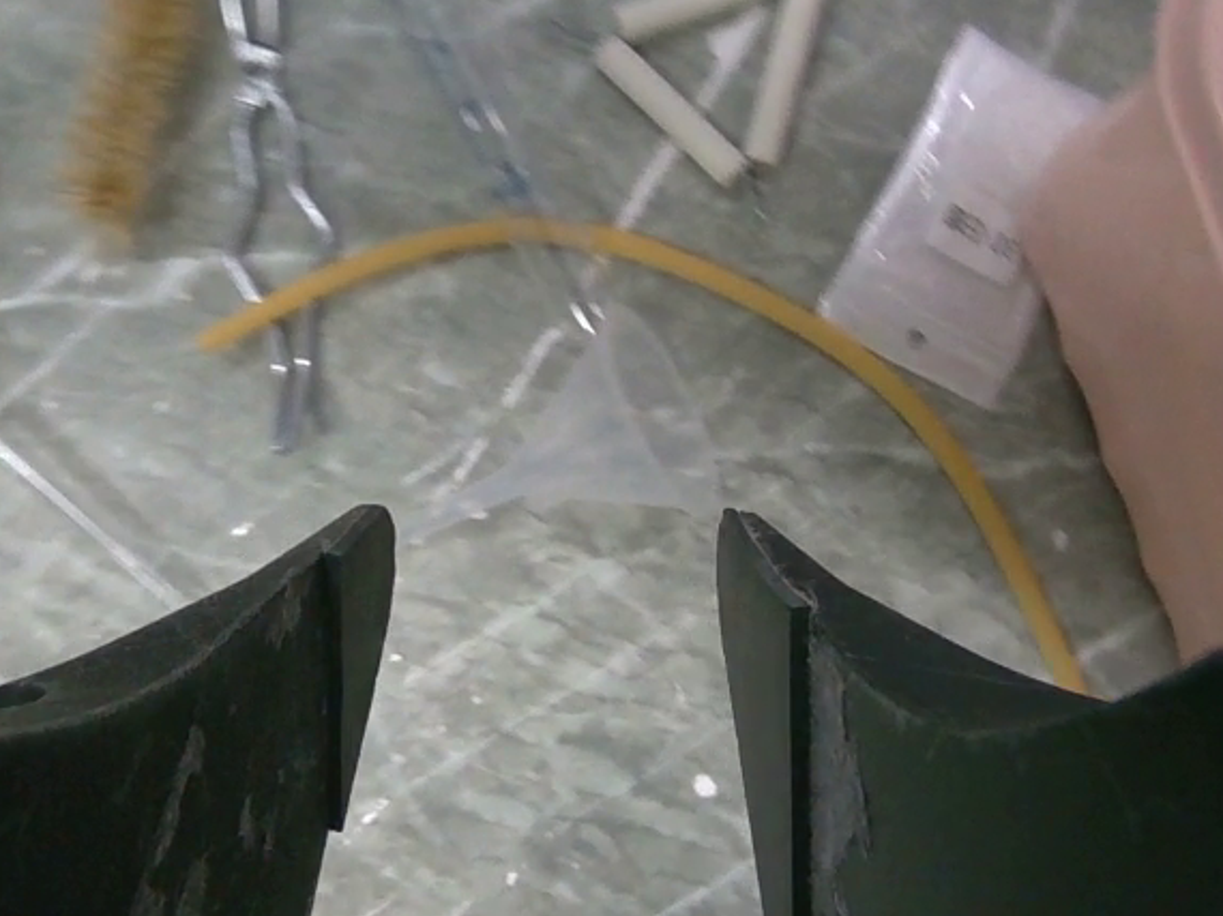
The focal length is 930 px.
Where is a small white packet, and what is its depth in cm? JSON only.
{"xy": [936, 297], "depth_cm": 27.5}
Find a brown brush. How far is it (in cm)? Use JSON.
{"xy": [140, 67], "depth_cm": 27.9}
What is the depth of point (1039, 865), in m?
0.051
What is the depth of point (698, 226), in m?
0.282
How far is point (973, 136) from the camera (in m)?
0.271
